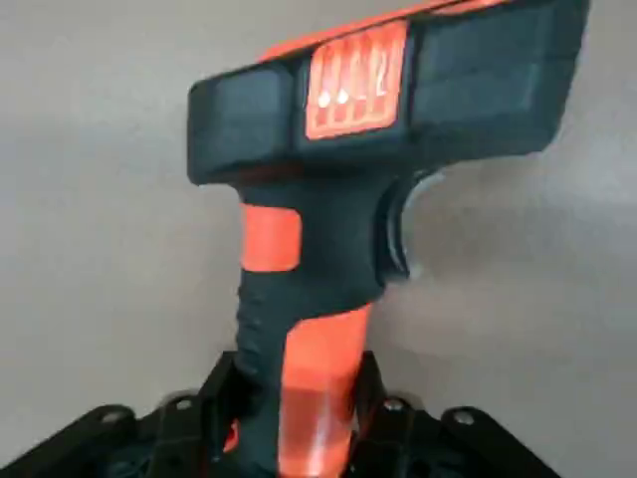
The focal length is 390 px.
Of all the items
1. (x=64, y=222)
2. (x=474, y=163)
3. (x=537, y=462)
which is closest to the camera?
(x=537, y=462)

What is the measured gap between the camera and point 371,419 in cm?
10.0

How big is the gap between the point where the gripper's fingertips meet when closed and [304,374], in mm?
39

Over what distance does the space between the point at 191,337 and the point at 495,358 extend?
0.127 metres

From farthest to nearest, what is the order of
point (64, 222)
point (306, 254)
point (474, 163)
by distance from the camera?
1. point (64, 222)
2. point (474, 163)
3. point (306, 254)

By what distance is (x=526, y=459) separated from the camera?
0.278 feet

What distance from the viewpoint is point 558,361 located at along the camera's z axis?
152mm

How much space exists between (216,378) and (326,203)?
6.6cm

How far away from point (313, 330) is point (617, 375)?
0.416ft

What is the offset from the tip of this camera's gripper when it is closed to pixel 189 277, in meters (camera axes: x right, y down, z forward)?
(-0.047, -0.037, 0.008)

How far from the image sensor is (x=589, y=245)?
0.144 meters

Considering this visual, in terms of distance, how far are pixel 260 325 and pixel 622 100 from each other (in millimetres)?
147

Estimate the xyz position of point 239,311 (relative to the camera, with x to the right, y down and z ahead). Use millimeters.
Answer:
(-27, 22, 129)

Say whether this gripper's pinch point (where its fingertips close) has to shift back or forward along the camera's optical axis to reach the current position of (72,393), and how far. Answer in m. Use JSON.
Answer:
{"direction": "forward", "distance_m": 0.024}

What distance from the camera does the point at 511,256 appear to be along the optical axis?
14.8cm

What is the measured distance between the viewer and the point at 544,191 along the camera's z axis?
142mm

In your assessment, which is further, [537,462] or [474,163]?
[474,163]

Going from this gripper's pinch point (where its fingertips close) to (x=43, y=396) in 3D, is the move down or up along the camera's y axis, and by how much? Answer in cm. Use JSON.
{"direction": "down", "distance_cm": 2.2}

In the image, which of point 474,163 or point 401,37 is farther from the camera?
point 474,163

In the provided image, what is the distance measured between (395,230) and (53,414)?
18.6 centimetres

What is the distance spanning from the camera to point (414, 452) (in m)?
0.094

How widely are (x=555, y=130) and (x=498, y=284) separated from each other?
85mm

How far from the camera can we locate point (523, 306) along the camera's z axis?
0.493ft

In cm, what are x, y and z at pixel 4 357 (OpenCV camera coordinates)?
(-14.9, 5.3, 18.1)

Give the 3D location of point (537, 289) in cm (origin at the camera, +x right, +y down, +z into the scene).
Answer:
(8.4, 1.7, 14.9)

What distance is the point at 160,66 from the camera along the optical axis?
0.492ft
